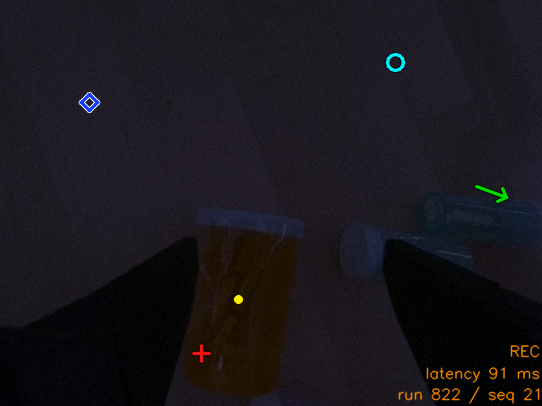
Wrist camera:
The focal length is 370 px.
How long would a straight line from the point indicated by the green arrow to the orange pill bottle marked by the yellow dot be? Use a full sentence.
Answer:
The distance of the point indicated by the green arrow from the orange pill bottle marked by the yellow dot is about 18.1 centimeters.
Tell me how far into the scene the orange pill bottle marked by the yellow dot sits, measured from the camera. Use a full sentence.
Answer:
From where the picture was taken, the orange pill bottle marked by the yellow dot is about 13.2 centimeters away.
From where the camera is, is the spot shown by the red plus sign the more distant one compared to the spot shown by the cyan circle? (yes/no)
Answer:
no
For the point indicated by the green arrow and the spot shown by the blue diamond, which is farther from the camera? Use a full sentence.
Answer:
Of the point indicated by the green arrow and the spot shown by the blue diamond, the more remote from the camera is the point indicated by the green arrow.
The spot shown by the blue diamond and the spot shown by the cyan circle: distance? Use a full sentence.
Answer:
The distance of the spot shown by the blue diamond from the spot shown by the cyan circle is about 16.8 centimeters.
